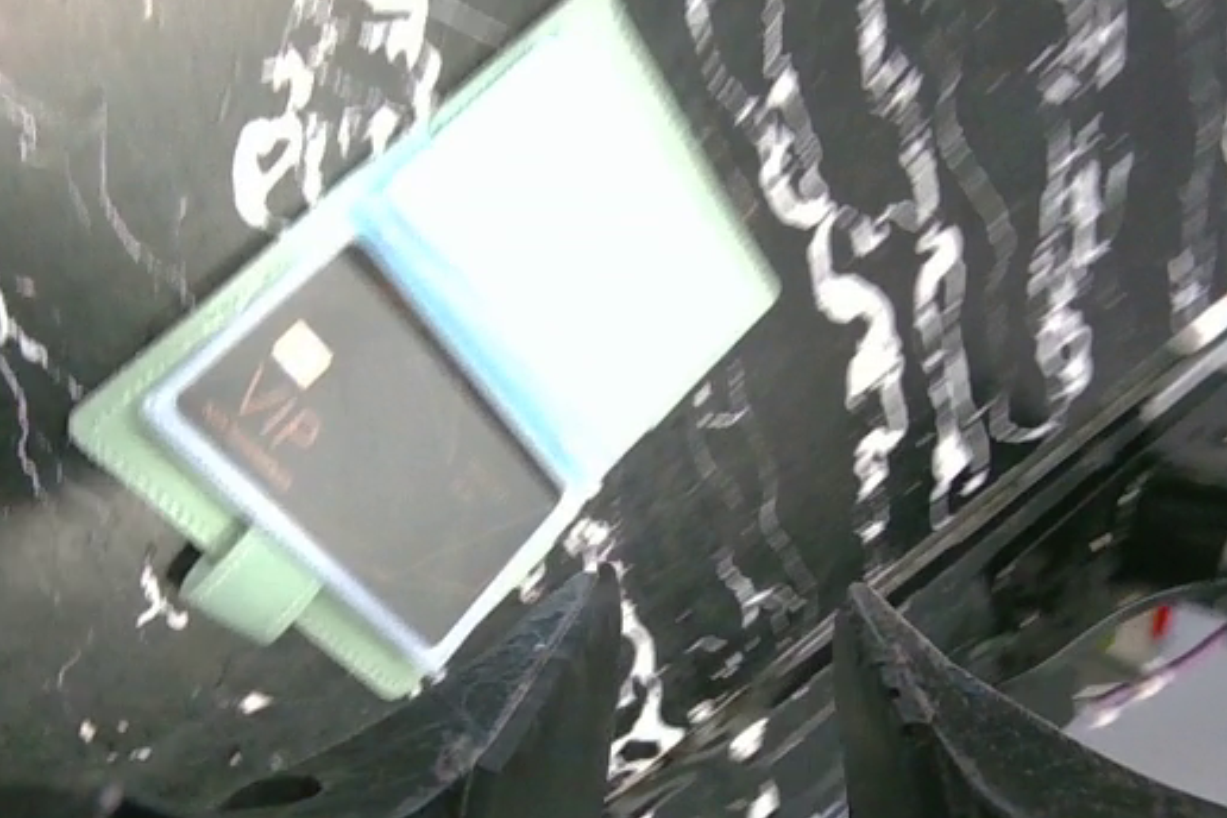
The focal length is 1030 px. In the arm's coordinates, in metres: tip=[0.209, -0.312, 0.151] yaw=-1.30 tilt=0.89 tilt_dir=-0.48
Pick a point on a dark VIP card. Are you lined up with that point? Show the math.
Dark VIP card: pixel (336, 407)
Where the gripper would land if it went straight down: (392, 432)
Gap right in the picture ≈ -0.012 m
Gap up in the picture ≈ 0.008 m
Picture right, in the arm's axes = (cos(yaw), sin(yaw)) = (cos(-1.30), sin(-1.30)) = (0.267, -0.964)
Picture up, in the arm's axes = (-sin(yaw), cos(yaw)) = (0.964, 0.267)
Move = gap right × picture right + gap up × picture up = -0.012 × (0.267, -0.964) + 0.008 × (0.964, 0.267) = (0.005, 0.014) m
New position = tip + move = (0.209, -0.312) + (0.005, 0.014) = (0.214, -0.298) m
Distance to move = √(0.005² + 0.014²) = 0.015 m
Lined up (within 0.02 m)? 0.015 < 0.02, so yes
